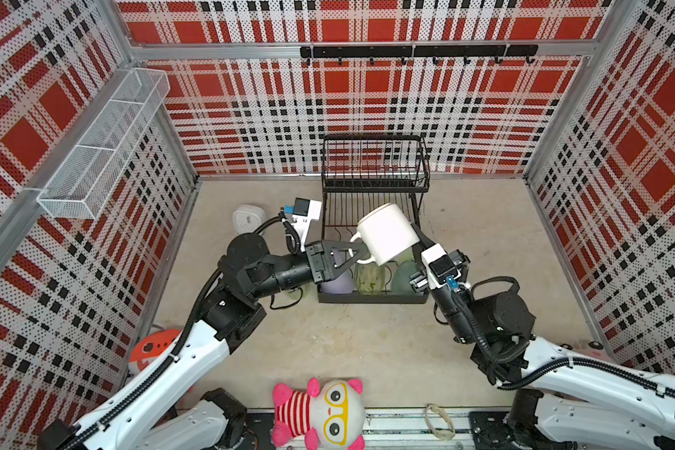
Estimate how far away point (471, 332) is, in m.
0.551
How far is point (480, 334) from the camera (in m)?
0.526
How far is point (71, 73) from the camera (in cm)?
73.9
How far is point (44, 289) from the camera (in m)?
0.670
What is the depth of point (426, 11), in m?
0.860
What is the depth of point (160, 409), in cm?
44.8
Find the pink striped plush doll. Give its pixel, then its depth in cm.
(334, 416), 70.2 cm
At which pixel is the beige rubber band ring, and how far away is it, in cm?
(443, 435), 73.3 cm
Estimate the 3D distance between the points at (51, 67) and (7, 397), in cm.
59.5
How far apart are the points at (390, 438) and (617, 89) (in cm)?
97.7
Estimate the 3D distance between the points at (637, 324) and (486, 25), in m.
0.796
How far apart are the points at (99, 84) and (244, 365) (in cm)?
73.7
